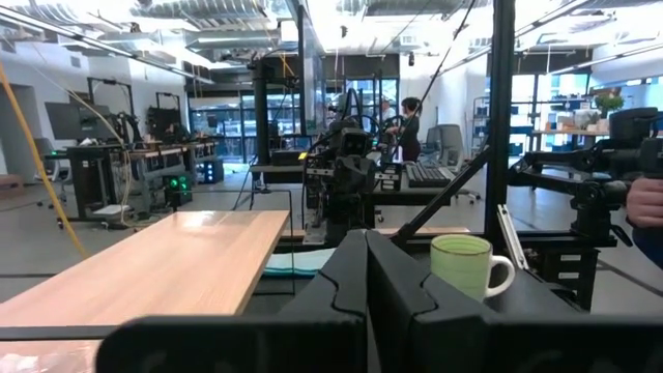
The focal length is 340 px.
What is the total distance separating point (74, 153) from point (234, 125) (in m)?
2.077

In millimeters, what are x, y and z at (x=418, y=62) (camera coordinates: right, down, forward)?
(1208, -1837, 4816)

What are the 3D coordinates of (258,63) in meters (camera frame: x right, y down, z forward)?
(-0.324, -0.541, 1.431)

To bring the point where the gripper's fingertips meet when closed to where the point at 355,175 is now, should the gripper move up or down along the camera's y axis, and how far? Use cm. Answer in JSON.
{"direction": "up", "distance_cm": 4.5}

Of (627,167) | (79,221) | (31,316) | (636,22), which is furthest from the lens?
(636,22)

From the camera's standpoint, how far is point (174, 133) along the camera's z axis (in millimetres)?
4870

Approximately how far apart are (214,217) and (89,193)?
4.196 m

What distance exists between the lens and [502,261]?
19.29 inches

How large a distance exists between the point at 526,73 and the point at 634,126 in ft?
16.127

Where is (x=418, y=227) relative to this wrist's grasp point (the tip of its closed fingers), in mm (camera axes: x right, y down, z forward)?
(183, 67, 665)

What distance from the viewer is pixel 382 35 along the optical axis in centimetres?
463.5

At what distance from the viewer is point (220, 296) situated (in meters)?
0.290

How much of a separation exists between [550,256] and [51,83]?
5.792 meters

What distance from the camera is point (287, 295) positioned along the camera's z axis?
0.574m

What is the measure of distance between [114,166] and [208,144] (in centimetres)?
135.1

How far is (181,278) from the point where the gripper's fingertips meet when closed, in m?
0.278

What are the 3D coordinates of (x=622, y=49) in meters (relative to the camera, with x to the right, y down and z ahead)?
(3.977, -1.948, 4.589)

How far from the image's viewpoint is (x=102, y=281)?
0.319 metres

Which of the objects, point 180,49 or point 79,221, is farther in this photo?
point 180,49

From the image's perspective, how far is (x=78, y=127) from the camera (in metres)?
3.744

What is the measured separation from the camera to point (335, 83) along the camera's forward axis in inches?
188.30

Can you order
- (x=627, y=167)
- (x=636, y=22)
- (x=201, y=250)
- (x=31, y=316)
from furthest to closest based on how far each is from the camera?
(x=636, y=22), (x=627, y=167), (x=201, y=250), (x=31, y=316)

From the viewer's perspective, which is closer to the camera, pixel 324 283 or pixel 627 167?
pixel 324 283

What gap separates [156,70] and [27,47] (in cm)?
145.9

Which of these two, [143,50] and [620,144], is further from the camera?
[143,50]

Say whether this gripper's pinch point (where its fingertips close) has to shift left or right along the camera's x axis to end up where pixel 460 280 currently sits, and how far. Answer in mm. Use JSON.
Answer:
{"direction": "right", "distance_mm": 171}

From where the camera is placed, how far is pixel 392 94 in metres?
4.873
